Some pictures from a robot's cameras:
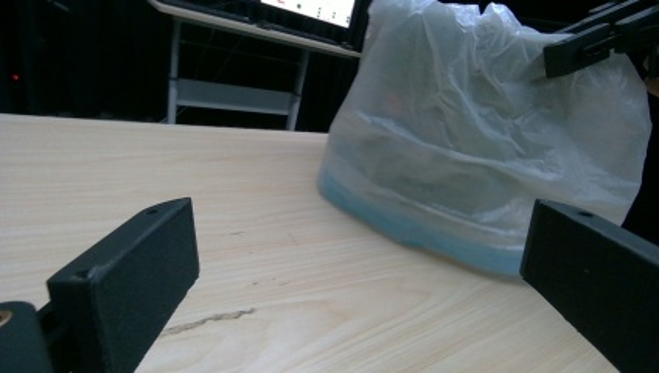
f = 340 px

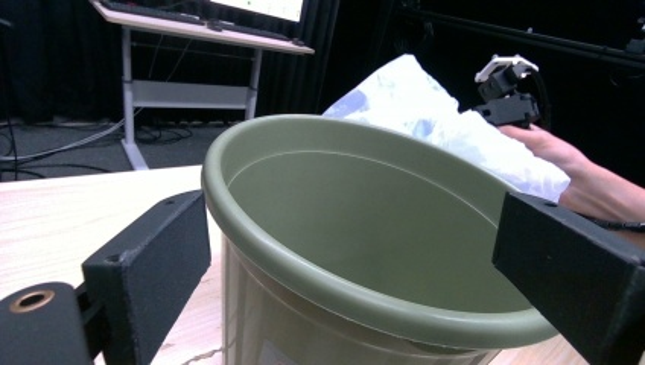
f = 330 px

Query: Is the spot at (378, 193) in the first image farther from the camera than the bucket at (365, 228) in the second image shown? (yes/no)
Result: Yes
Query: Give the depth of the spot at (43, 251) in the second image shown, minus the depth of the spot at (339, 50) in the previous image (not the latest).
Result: -1459 mm
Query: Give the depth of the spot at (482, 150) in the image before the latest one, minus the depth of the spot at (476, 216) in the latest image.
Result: 69 mm
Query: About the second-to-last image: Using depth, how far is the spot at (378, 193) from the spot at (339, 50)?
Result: Approx. 1641 mm
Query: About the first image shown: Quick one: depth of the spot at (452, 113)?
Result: Approx. 284 mm
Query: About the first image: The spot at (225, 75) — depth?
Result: Approx. 2017 mm
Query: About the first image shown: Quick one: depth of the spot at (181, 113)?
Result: Approx. 2126 mm
